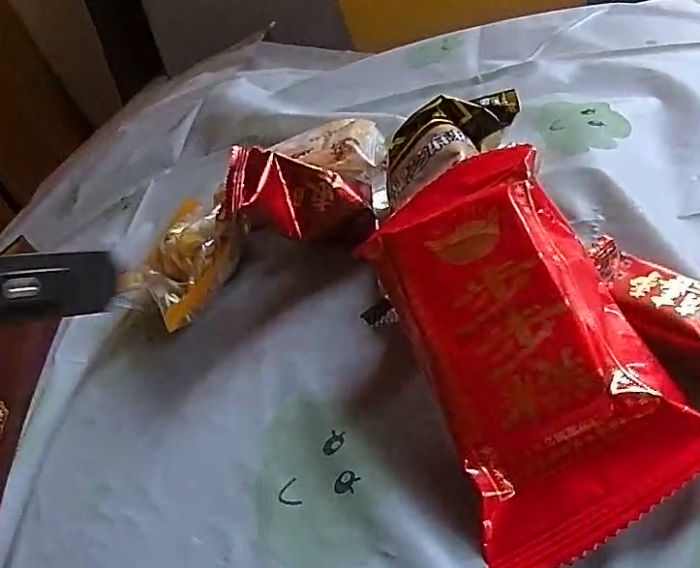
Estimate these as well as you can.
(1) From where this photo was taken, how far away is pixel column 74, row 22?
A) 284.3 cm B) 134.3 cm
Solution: B)
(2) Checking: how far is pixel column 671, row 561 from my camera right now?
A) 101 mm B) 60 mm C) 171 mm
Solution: A)
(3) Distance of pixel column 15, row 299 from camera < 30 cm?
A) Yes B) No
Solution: A)
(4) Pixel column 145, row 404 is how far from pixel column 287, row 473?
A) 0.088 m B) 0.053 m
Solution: A)
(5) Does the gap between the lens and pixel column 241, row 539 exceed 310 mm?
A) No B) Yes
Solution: A)
